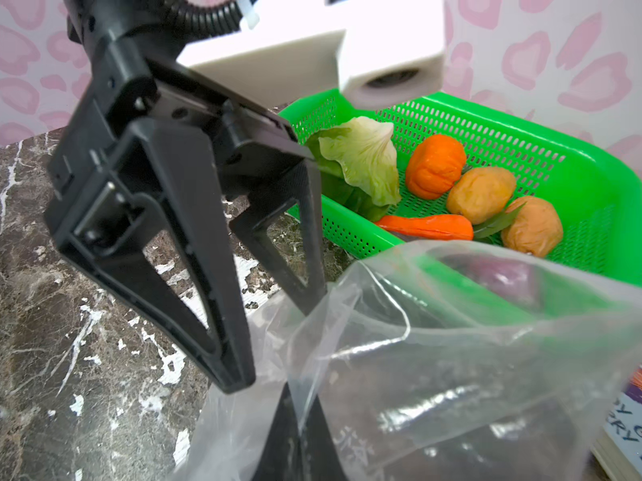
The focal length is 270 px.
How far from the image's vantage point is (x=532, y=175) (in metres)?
0.373

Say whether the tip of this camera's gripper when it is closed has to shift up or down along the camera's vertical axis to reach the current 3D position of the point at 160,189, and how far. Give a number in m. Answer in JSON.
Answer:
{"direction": "up", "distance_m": 0.065}

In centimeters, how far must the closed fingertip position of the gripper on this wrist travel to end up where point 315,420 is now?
2.3

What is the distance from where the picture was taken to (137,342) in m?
0.269

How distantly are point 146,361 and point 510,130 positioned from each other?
19.37 inches

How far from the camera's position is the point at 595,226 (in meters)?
0.303

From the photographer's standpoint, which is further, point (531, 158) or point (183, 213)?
point (531, 158)

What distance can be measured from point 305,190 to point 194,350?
0.298 ft

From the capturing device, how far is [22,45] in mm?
433

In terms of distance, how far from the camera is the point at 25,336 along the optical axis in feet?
0.860

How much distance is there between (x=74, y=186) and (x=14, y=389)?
30.8 centimetres

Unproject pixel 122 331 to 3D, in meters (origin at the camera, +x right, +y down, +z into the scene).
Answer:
(-0.217, 0.092, 0.273)

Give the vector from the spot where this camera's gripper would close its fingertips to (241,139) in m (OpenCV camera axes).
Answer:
(-0.022, -0.088, 0.010)

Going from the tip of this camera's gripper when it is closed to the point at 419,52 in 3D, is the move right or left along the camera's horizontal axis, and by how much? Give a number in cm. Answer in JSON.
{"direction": "right", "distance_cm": 4.0}

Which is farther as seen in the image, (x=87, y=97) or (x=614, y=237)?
(x=614, y=237)

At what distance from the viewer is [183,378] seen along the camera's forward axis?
0.253 metres

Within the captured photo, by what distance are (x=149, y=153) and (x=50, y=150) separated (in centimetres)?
58.9

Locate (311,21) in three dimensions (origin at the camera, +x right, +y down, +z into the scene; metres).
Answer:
(-0.004, -0.066, 0.087)

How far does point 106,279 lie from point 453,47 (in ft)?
1.877

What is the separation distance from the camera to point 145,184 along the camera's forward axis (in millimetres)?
73

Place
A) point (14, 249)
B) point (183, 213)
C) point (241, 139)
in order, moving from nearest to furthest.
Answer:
1. point (183, 213)
2. point (241, 139)
3. point (14, 249)

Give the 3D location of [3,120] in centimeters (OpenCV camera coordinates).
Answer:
(-61.0, -21.7, 46.3)

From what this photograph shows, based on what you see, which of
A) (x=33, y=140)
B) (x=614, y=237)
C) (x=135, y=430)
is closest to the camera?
(x=135, y=430)

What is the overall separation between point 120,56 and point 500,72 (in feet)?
1.726

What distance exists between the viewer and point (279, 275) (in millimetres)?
159

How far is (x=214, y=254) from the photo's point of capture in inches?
3.11

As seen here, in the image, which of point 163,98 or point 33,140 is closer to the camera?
point 163,98
